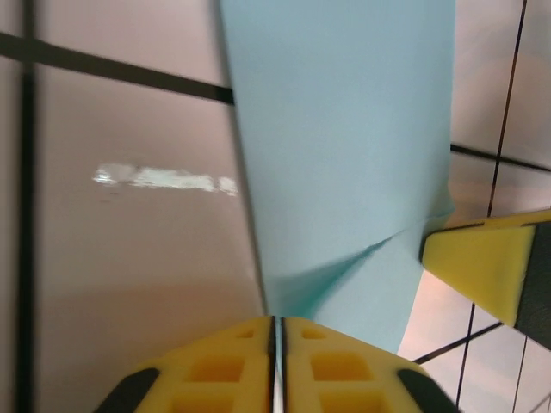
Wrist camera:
- the depth at the paper located at <343, 146>? Use inches.
- 4.3 inches
- Guess how far the spot at pixel <40, 137> is from the lens. Use inches.
- 2.5 inches
- quick q: the spot at pixel <112, 267> farther from cam than the spot at pixel <533, 297>?
- nope
- The spot at pixel <17, 256> is less than 5 inches from camera, true?
- yep
- Check which of the spot at pixel <470, 142> and the spot at pixel <225, 59> is farther from the camera.
- the spot at pixel <470, 142>
- Calculate the distance from the spot at pixel <470, 142> to the paper located at <343, 146>. Use inches.
- 3.3 inches
